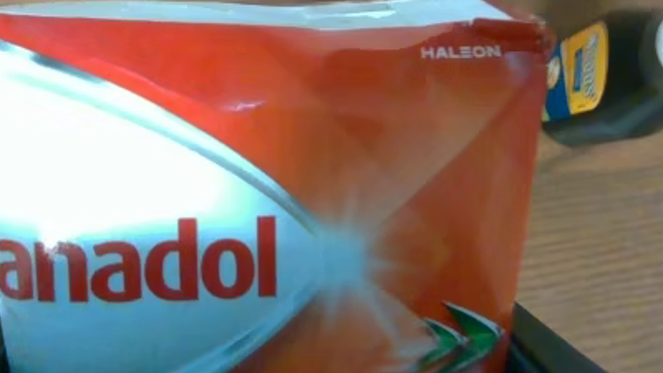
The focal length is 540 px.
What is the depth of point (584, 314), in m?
0.247
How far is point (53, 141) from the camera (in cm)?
5.8
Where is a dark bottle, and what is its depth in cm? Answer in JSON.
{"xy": [640, 63], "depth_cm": 18.7}
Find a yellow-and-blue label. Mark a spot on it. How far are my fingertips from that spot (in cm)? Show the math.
Where the fingertips would meet: at (260, 306), depth ≈ 9.5 cm
Yellow-and-blue label: at (577, 62), depth ≈ 22.2 cm
Ahead = object depth − fingertip depth = 22.2 − 9.5 = 12.7 cm
Right of the fingertips ≈ 13.1 cm
Down from the fingertips ≈ -5.4 cm
Total distance = √(ahead² + right² + down²) = √(12.7² + 13.1² + (-5.4)²) = 19.0 cm
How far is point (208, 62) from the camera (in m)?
0.059
